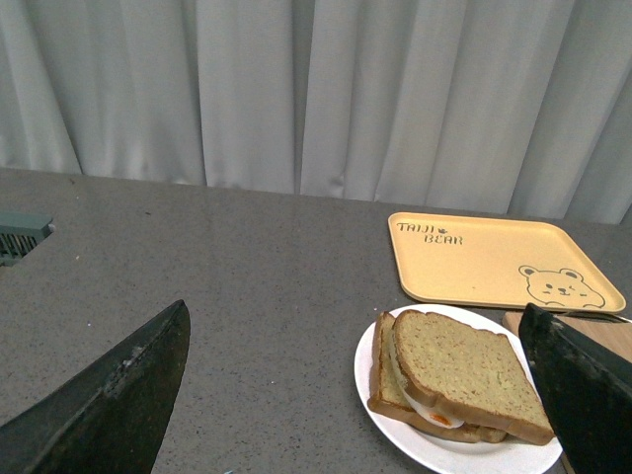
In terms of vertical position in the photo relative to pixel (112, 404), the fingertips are further up.
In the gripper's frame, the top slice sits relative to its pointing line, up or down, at 20.2 centimeters down.
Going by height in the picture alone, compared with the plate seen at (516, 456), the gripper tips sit higher.
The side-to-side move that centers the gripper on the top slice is 11.7 centimeters to the right.
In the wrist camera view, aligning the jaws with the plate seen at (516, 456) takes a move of 16.1 centimeters to the right and 25.6 centimeters down.
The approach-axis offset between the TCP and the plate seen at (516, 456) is 11.7 centimeters.
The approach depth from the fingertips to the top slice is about 16.4 centimeters.
